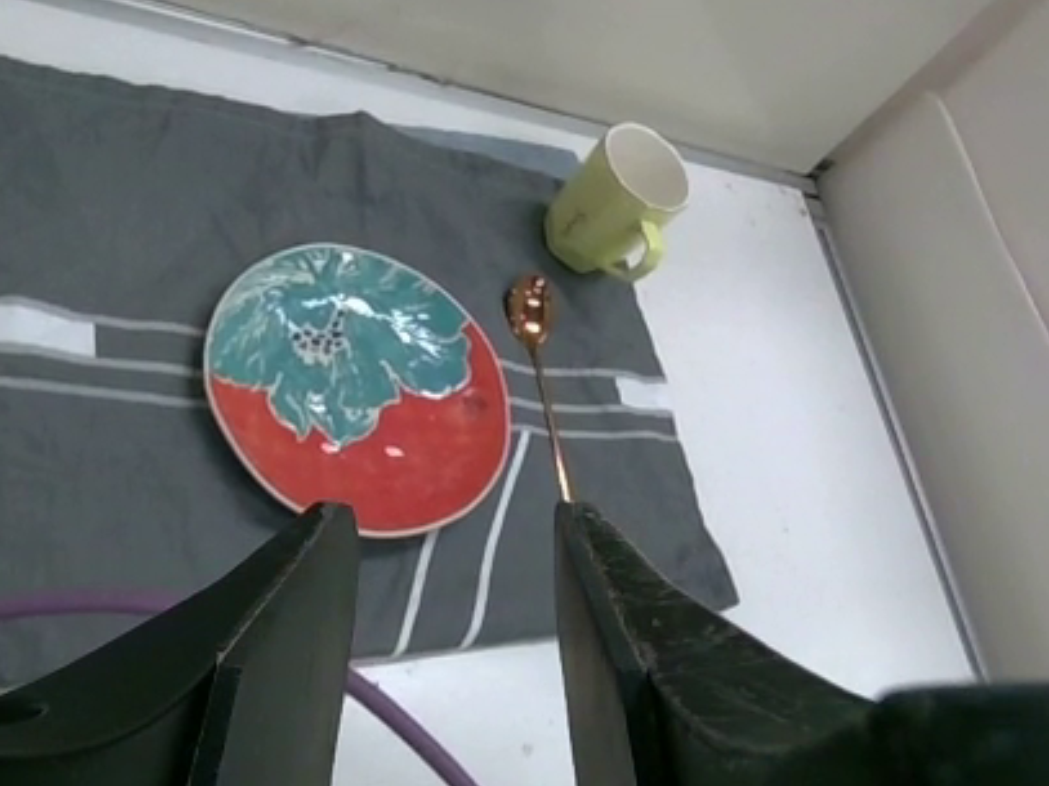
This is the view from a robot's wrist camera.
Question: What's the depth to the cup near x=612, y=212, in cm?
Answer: 78 cm

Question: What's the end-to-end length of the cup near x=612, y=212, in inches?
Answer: 5 in

